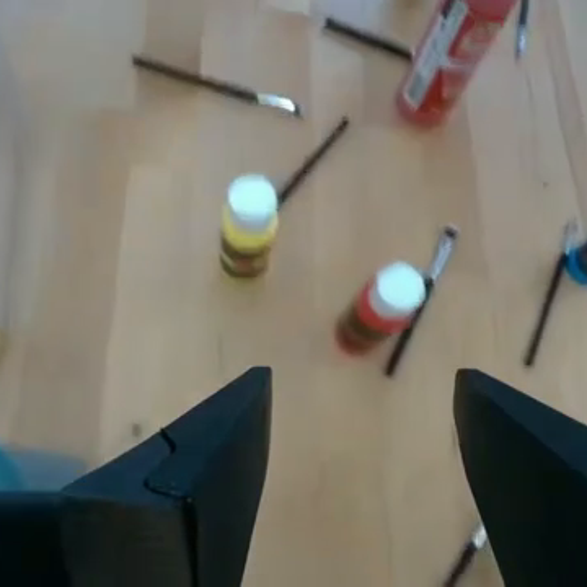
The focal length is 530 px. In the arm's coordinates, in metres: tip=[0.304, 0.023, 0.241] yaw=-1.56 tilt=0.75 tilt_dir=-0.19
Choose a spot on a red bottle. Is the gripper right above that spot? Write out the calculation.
Red bottle: pixel (465, 25)
Where the gripper would land: (261, 471)
Error right in the picture ≈ 0.121 m
Error up in the picture ≈ 0.285 m
Picture right, in the arm's axes = (cos(yaw), sin(yaw)) = (cos(-1.56), sin(-1.56)) = (0.011, -1.000)
Picture up, in the arm's axes = (-sin(yaw), cos(yaw)) = (1.000, 0.011)
Move = error right × picture right + error up × picture up = 0.121 × (0.011, -1.000) + 0.285 × (1.000, 0.011) = (0.286, -0.118) m
New position = tip + move = (0.304, 0.023) + (0.286, -0.118) = (0.590, -0.095) m
Length of the move = √(0.286² + (-0.118)²) = 0.309 m
Lined up (within 0.02 m)? 0.309 ≥ 0.02, so no
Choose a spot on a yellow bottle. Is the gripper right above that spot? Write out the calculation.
Yellow bottle: pixel (251, 206)
Where the gripper would land: (261, 471)
Error right in the picture ≈ -0.019 m
Error up in the picture ≈ 0.132 m
Picture right, in the arm's axes = (cos(yaw), sin(yaw)) = (cos(-1.56), sin(-1.56)) = (0.011, -1.000)
Picture up, in the arm's axes = (-sin(yaw), cos(yaw)) = (1.000, 0.011)
Move = error right × picture right + error up × picture up = -0.019 × (0.011, -1.000) + 0.132 × (1.000, 0.011) = (0.132, 0.020) m
New position = tip + move = (0.304, 0.023) + (0.132, 0.020) = (0.436, 0.043) m
Length of the move = √(0.132² + 0.020²) = 0.134 m
Lined up (within 0.02 m)? 0.134 ≥ 0.02, so no
